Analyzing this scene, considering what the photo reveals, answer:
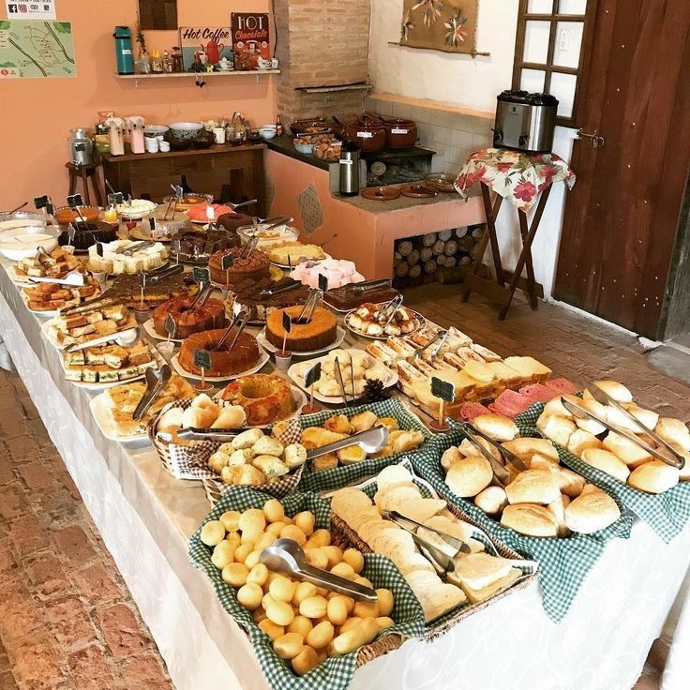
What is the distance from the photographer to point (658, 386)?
423 centimetres

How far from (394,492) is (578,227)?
384cm

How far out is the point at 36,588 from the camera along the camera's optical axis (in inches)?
104

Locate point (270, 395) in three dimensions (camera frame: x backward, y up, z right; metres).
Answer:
(-2.17, -0.15, -0.23)

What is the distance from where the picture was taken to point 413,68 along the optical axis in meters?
6.15

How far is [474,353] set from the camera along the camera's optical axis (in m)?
2.51

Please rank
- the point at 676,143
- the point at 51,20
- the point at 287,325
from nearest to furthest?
the point at 287,325
the point at 676,143
the point at 51,20

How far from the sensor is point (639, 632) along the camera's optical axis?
204 cm

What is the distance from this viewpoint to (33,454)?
3479 millimetres

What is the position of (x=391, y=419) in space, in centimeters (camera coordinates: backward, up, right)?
(-205, -22, 14)

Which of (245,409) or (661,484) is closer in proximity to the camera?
(661,484)

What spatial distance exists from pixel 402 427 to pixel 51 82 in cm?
514

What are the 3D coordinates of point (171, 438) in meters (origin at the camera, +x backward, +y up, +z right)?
(-1.86, -0.25, -0.46)

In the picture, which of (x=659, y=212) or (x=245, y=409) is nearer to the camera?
(x=245, y=409)

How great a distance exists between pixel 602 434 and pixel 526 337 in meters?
3.00

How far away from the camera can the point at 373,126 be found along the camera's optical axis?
579 centimetres

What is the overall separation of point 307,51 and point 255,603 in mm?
5907

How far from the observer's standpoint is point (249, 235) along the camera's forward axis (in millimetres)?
3697

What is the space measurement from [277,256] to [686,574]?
2212 millimetres

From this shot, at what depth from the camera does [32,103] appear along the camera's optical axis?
5.76 metres

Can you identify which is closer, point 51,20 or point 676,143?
point 676,143

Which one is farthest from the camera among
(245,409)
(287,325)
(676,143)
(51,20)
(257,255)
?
(51,20)

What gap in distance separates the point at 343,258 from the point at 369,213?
1.84 feet
